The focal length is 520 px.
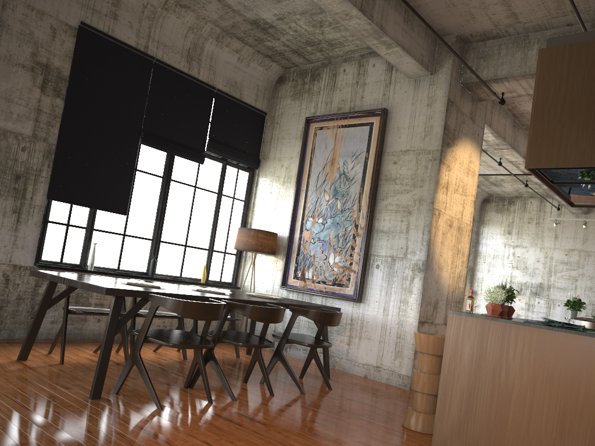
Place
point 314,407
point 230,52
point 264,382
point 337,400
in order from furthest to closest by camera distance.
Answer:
point 230,52 > point 264,382 > point 337,400 > point 314,407

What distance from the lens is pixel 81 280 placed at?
503cm

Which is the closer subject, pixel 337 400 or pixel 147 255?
pixel 337 400

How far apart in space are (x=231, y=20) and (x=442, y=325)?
19.3 feet

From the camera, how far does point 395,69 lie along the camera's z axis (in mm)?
8300

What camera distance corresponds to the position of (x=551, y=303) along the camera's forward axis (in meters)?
16.6

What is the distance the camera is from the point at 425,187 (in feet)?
25.1

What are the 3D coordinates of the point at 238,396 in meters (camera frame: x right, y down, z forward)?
(-0.63, 1.67, 5.49)

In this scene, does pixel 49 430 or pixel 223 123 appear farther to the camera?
pixel 223 123

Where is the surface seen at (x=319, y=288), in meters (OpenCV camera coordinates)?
(0.37, 0.81, 8.52)

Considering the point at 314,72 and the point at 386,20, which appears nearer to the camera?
the point at 386,20

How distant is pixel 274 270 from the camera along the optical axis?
931cm

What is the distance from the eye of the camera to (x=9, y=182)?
657 cm

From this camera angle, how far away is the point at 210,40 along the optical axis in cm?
874

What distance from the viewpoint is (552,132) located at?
13.6 feet

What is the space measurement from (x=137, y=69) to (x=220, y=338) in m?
4.65

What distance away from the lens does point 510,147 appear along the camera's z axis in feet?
35.2

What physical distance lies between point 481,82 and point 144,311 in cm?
561

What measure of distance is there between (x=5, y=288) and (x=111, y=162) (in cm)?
228

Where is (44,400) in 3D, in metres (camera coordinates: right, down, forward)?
(-2.13, 1.36, 4.34)

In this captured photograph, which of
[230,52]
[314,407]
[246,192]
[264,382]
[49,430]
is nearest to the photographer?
[49,430]

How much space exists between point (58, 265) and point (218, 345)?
2.91 metres

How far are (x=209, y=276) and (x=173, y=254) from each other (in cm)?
91
